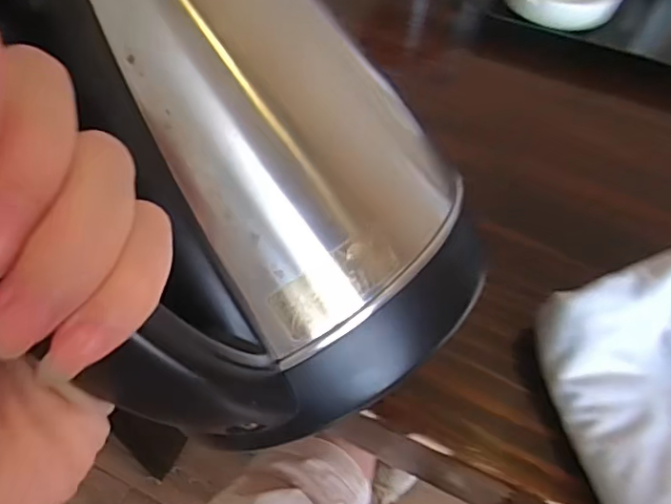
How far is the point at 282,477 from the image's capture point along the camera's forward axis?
0.53 m

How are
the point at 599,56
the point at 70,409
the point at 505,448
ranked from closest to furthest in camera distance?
1. the point at 70,409
2. the point at 505,448
3. the point at 599,56

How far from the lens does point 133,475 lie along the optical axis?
3.151 ft

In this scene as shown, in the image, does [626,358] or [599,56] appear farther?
[599,56]

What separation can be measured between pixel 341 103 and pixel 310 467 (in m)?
0.42

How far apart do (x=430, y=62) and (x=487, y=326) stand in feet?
1.15

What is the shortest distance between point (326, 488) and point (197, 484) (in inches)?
21.61

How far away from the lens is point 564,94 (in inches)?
21.30

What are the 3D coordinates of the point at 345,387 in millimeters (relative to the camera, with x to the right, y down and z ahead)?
(2, 42, 179)

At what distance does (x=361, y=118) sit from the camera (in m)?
0.20

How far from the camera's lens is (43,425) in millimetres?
125

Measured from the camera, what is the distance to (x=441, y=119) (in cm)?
62.7

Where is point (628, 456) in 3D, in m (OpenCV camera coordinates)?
(0.136, 0.097, 0.294)

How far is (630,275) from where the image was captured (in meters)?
0.32

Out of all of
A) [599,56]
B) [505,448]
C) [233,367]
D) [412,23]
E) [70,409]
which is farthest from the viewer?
[412,23]

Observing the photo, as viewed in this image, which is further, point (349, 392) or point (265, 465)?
point (265, 465)

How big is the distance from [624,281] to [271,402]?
221mm

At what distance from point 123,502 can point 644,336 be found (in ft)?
3.06

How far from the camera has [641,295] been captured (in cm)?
31.8

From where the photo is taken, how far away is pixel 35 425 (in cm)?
12.4

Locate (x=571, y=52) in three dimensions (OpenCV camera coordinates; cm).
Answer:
(19.5, -16.9, 53.5)

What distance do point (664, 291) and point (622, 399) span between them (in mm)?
59

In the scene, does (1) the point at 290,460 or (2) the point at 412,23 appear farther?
(2) the point at 412,23
